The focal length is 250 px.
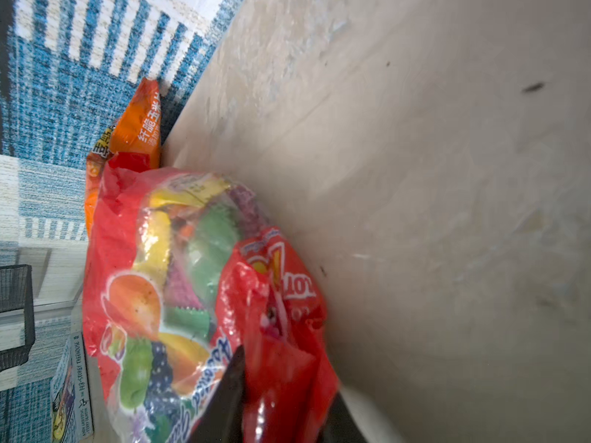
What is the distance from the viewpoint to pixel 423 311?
8.1cm

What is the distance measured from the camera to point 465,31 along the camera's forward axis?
3.01 inches

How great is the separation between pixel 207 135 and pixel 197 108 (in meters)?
0.03

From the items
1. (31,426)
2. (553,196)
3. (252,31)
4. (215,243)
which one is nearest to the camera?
(553,196)

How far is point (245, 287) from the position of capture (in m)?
0.08

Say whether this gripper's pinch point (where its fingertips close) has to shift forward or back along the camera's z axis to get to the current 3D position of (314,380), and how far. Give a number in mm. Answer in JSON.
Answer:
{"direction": "back", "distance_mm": 26}

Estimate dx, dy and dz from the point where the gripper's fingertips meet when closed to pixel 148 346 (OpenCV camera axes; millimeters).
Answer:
(-55, 1, 8)

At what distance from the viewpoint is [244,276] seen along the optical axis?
3.04 inches

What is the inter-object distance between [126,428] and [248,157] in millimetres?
138

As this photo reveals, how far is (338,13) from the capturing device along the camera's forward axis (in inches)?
4.16

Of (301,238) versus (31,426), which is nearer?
(301,238)

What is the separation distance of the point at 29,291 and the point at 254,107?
0.50m

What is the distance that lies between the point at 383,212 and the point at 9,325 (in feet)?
3.17

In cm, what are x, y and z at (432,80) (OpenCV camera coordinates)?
(4.3, -4.2, 8.2)

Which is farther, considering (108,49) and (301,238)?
(108,49)

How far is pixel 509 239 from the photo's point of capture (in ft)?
0.23

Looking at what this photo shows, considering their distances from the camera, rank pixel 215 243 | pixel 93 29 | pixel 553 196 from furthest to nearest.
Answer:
pixel 93 29, pixel 215 243, pixel 553 196

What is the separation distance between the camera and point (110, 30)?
178 mm

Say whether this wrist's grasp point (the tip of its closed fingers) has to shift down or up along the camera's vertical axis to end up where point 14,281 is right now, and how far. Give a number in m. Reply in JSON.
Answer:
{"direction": "down", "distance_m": 0.050}

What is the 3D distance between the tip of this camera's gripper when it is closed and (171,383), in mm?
41

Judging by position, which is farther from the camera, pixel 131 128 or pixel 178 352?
pixel 131 128

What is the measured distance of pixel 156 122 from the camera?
21.3 centimetres

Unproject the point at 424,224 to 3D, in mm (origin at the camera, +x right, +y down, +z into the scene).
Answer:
(40, 1, 81)

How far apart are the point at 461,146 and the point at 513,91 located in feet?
0.05

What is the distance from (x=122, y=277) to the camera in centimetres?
10.5

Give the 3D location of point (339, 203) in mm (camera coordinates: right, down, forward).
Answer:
(17, -7, 101)

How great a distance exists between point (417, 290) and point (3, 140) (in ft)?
1.21
